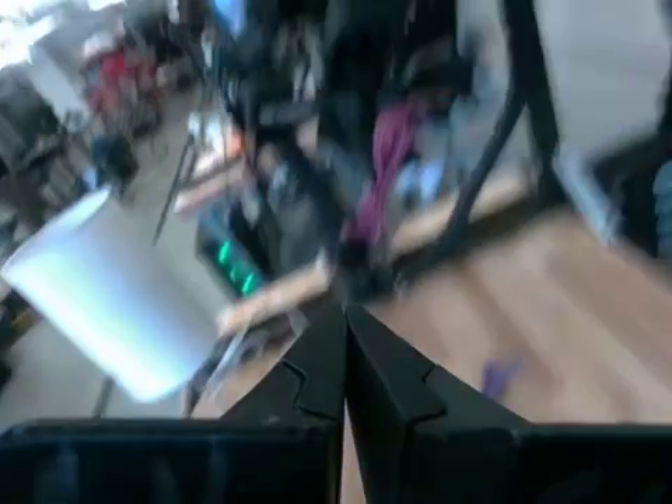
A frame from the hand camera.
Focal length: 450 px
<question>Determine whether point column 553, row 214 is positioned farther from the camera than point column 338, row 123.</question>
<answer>yes</answer>
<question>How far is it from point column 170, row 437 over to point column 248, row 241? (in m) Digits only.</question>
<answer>2.25</answer>
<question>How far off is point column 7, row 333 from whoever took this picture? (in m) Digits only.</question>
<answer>3.70</answer>
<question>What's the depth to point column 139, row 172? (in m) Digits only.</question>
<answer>5.41</answer>
